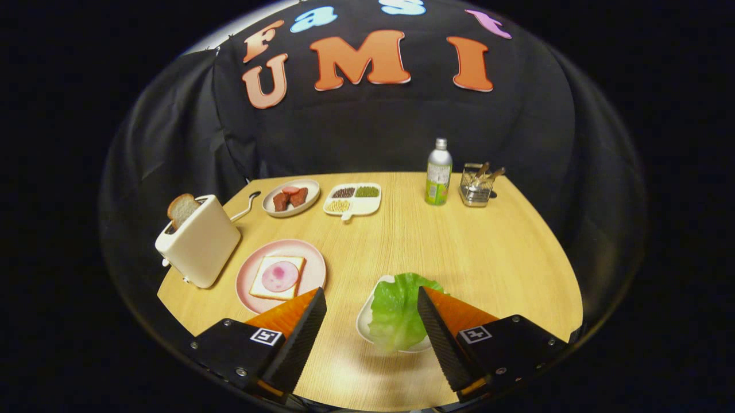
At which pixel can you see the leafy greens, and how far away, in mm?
[395,310], 192 mm

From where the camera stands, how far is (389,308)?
19.5cm

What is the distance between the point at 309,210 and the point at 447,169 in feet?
1.33

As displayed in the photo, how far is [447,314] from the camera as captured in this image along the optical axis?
9.8 centimetres

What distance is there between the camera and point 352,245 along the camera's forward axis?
0.41 meters

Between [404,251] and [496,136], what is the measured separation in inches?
23.62

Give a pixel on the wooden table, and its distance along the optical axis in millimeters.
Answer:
(494,258), 325 millimeters

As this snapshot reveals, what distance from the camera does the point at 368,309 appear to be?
0.27m

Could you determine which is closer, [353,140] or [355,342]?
[355,342]

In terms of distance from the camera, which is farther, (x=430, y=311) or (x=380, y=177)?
(x=380, y=177)

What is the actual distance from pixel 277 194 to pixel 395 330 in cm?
62.2

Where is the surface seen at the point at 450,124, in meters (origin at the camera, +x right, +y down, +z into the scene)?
(0.277, -0.367, 0.564)

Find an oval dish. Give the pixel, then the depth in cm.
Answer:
(287, 211), 50.3 cm

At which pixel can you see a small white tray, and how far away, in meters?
[362,322], 0.248 meters

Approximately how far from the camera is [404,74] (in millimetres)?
461

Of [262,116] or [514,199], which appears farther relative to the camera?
[262,116]

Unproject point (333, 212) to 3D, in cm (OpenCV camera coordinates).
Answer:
(-10.7, -0.4, 49.7)

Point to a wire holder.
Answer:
(476, 186)

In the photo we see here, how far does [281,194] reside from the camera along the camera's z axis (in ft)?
1.91

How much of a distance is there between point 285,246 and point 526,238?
1.894 feet

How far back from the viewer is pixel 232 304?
27.2 centimetres

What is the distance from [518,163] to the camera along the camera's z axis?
567 millimetres

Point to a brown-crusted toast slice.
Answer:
(183, 209)
